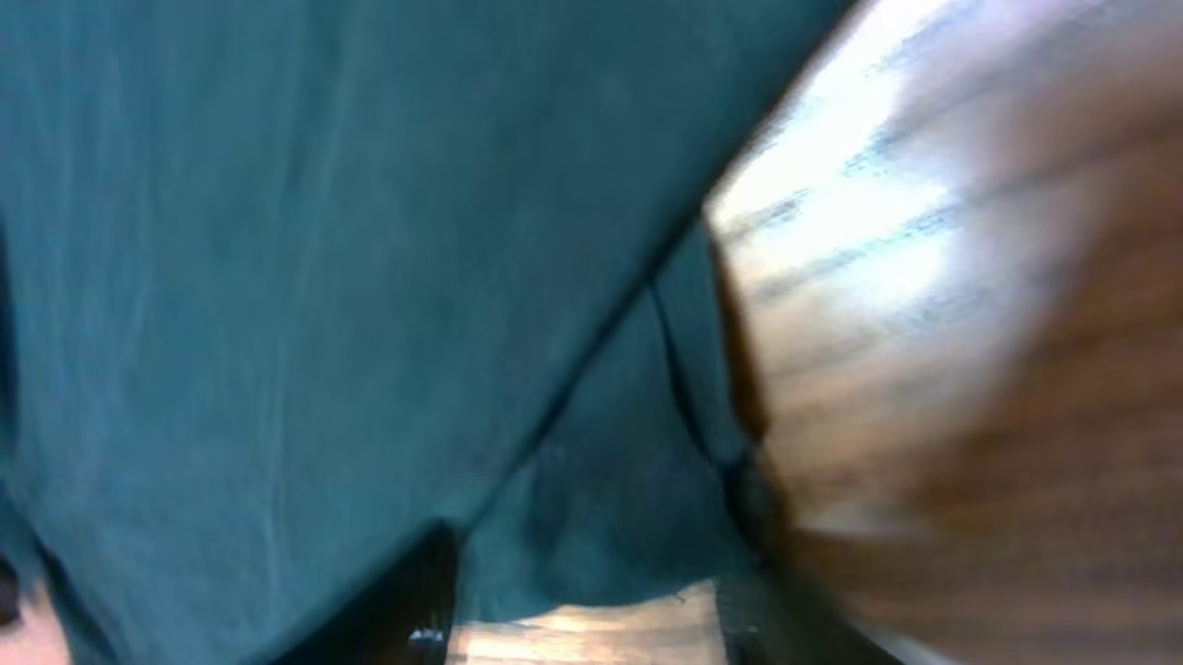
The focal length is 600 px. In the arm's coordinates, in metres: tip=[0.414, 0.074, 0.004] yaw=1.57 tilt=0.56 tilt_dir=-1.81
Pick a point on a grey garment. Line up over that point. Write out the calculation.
Grey garment: pixel (363, 298)
Going straight down, the gripper lands at: (617, 516)
Gap right in the picture ≈ -0.066 m
Gap up in the picture ≈ 0.029 m
Picture right, in the arm's axes = (cos(yaw), sin(yaw)) = (cos(1.57), sin(1.57)) = (0.001, 1.000)
Picture up, in the arm's axes = (-sin(yaw), cos(yaw)) = (-1.000, 0.001)
Move = gap right · picture right + gap up · picture up = -0.066 · (0.001, 1.000) + 0.029 · (-1.000, 0.001) = (-0.029, -0.066) m
Target = tip + move = (0.414, 0.074) + (-0.029, -0.066) = (0.385, 0.008) m
Distance to move = √((-0.029)² + (-0.066)²) = 0.072 m
Lined up before moving (within 0.02 m)? 0.072 ≥ 0.02, so no
